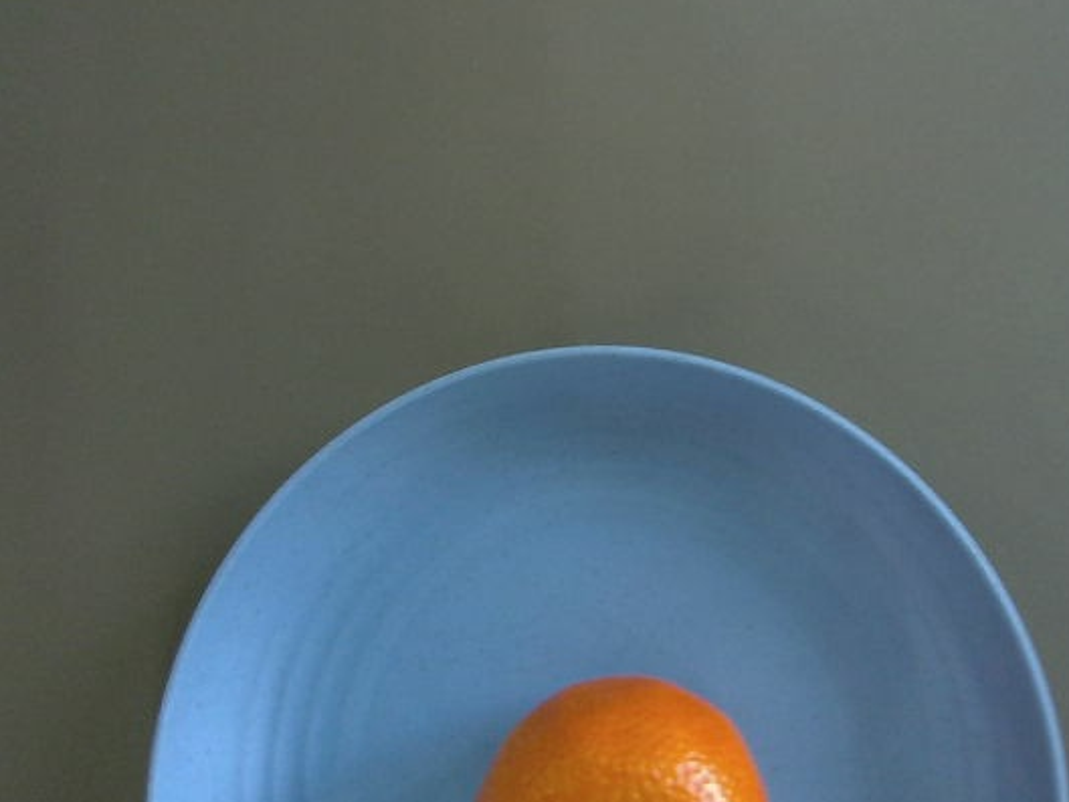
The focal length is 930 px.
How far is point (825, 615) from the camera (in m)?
0.26
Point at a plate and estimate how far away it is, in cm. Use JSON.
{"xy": [574, 516], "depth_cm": 26.6}
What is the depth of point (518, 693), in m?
0.26
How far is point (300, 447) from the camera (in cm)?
28.0
